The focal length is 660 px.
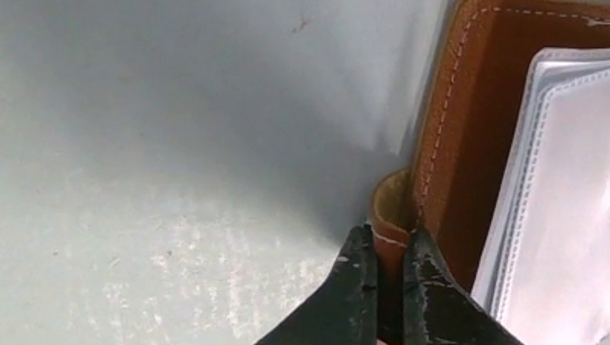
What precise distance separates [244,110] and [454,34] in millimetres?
43

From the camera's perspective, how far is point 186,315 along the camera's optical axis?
149 millimetres

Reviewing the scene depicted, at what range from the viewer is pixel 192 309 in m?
0.149

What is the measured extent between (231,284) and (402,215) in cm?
4.1

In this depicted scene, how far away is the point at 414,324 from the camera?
0.092m

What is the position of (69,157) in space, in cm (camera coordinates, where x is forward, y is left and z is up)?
(12.2, 4.1, 0.3)

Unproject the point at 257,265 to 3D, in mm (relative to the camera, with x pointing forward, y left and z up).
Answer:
(147, 10, -20)

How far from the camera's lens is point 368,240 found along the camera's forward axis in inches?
5.32

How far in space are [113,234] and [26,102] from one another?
3.1 cm

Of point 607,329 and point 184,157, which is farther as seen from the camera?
point 607,329

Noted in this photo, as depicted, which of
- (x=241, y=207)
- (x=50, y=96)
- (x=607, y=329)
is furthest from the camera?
(x=607, y=329)

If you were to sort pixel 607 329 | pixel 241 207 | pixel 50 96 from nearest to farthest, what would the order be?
1. pixel 50 96
2. pixel 241 207
3. pixel 607 329

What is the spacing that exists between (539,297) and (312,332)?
9.3 cm

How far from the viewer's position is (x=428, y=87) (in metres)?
0.133

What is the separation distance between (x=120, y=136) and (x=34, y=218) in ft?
0.074

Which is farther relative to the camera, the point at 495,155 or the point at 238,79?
the point at 495,155

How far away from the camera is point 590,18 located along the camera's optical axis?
0.131 meters

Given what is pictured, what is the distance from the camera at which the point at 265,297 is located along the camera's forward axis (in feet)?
0.501

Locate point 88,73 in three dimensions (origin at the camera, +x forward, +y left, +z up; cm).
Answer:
(11.4, 3.5, 1.6)

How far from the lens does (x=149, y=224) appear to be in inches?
5.27

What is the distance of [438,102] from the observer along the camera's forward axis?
13.3 cm

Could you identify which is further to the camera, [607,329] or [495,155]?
[607,329]

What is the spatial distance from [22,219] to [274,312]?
5.8 cm
